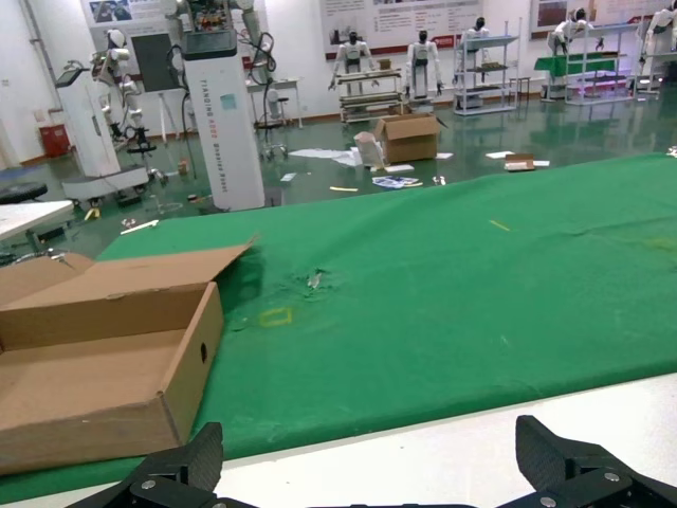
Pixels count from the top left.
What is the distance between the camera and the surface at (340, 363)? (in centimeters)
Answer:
37.8
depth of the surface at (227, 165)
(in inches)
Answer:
86.5
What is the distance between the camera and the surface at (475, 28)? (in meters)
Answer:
5.751
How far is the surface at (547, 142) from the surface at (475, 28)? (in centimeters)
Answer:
265.8
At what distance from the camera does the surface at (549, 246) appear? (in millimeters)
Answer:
561
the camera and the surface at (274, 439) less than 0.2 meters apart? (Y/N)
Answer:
N
